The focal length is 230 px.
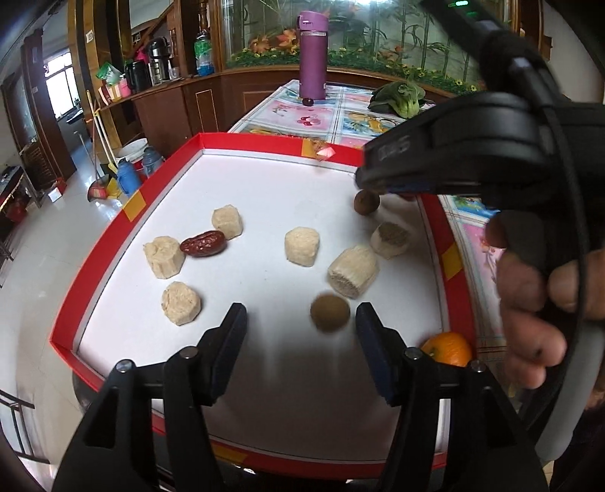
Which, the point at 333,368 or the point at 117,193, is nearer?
the point at 333,368

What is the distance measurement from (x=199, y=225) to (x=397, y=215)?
0.17 metres

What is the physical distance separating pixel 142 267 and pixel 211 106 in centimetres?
142.9

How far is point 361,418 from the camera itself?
3.84 inches

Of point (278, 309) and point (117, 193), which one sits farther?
point (117, 193)

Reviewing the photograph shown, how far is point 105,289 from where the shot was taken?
13.3 cm

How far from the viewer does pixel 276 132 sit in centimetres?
31.3

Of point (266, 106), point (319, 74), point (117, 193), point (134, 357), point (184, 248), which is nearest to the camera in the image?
point (134, 357)

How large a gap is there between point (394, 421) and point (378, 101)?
0.51m

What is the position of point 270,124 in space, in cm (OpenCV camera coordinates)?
(-4.6, -19.9, 33.1)

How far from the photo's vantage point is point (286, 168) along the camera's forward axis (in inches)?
9.27

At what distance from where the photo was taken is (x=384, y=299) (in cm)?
14.4

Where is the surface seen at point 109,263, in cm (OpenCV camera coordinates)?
(-15.1, 1.1, 13.9)

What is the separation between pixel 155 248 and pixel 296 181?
0.14m

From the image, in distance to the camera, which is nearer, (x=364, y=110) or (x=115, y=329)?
(x=115, y=329)

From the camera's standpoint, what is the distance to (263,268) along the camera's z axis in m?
0.15

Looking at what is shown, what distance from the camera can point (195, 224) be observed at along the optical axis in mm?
178

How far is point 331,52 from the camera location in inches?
37.99

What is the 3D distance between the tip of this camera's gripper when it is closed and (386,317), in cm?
5.6

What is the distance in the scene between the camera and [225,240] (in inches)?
6.32

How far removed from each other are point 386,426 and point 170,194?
0.842ft

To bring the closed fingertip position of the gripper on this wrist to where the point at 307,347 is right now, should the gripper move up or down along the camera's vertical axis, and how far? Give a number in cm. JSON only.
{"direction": "down", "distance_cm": 2.1}

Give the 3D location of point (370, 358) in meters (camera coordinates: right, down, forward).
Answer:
(0.030, 0.047, 0.088)

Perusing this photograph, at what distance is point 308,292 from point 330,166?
153 mm

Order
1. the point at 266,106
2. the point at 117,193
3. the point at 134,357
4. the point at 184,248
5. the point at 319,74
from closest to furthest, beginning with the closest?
1. the point at 134,357
2. the point at 184,248
3. the point at 266,106
4. the point at 319,74
5. the point at 117,193

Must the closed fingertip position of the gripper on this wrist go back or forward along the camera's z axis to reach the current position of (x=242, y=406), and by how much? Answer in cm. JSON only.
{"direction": "back", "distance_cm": 3.1}

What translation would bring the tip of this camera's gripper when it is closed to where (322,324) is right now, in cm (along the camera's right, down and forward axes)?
(1.3, 0.9, 0.0)
